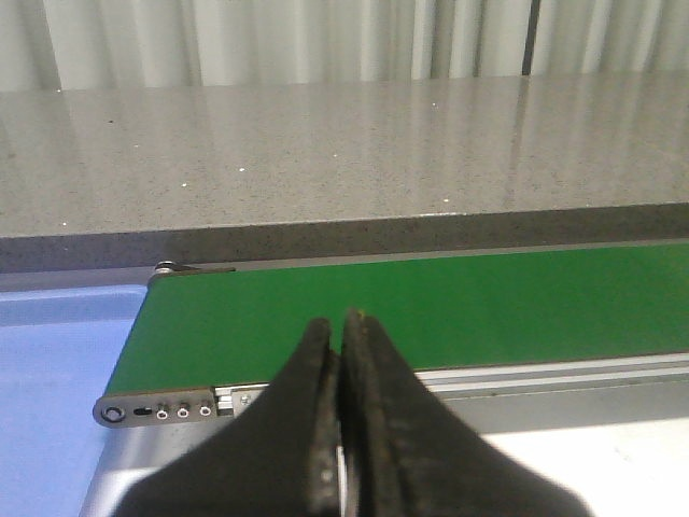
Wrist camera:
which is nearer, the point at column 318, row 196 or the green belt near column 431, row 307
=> Of the point at column 318, row 196 and the green belt near column 431, row 307, the camera is closer to the green belt near column 431, row 307.
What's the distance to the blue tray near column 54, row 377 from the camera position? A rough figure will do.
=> From the viewpoint of this photo, the blue tray near column 54, row 377 is 473 millimeters away.
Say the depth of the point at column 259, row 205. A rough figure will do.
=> Seen from the camera, the point at column 259, row 205 lies at a depth of 568 millimeters.
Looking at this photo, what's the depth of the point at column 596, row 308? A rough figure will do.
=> The camera's distance to the point at column 596, row 308 comes out to 431 millimeters.
